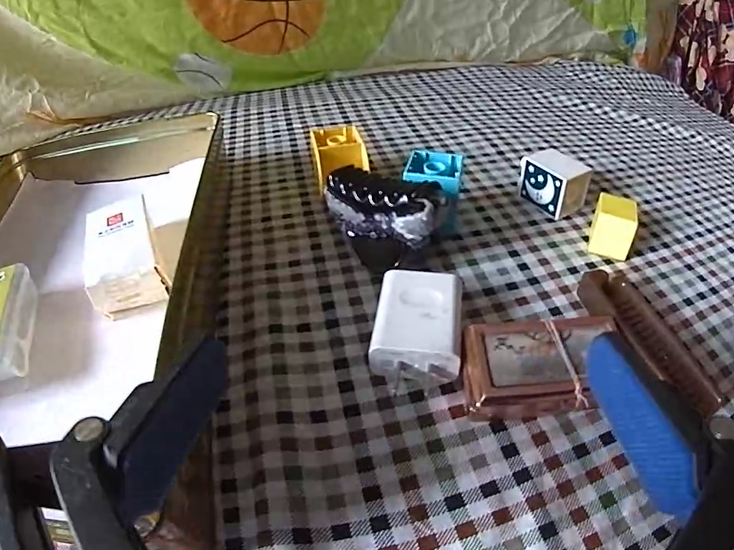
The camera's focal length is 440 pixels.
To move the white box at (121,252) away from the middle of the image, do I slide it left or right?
left
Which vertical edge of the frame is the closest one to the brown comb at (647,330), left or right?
right
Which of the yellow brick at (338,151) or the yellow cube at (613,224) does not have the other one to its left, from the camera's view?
the yellow brick
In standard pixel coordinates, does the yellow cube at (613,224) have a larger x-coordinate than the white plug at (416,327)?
yes
